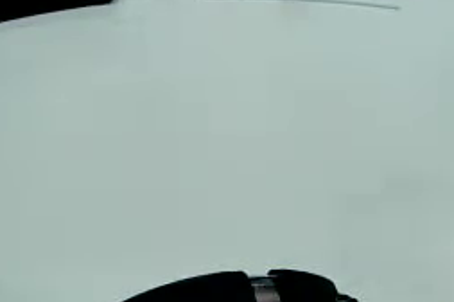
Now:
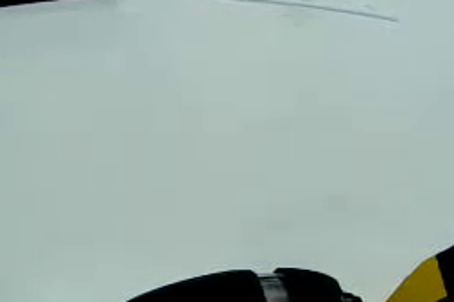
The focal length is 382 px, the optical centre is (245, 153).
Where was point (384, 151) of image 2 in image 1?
[392, 142]
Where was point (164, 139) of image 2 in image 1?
[166, 142]
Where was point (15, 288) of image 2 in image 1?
[22, 299]
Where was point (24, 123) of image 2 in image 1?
[27, 135]
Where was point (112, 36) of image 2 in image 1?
[112, 43]
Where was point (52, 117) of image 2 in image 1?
[55, 128]
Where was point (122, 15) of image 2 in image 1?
[123, 21]
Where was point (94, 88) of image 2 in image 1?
[95, 96]
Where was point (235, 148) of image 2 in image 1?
[239, 147]
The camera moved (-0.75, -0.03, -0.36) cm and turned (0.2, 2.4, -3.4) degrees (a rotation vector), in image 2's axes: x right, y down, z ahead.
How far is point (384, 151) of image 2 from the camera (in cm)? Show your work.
Same point in image 1: (392, 142)
Lens distortion: too large to triangulate
Depth ≈ 26.9 cm
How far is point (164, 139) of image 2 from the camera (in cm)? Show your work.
Same point in image 1: (166, 142)
Lens distortion: small
Corrected for the turn = (166, 142) rotated by (-0.2, -2.4, 3.4) degrees = (150, 138)
Shift in x = 150 − 164 = -14 px
Pixels from centre = 150 − 245 = -95 px
Depth = (focal length × move right − pixels from centre × move ahead) / shift = (382 × (-0.75) − (-95) × (-0.36)) / (-14) = (-286.5 − 34.2) / (-14) = -320.7 / (-14) = 22.9 cm
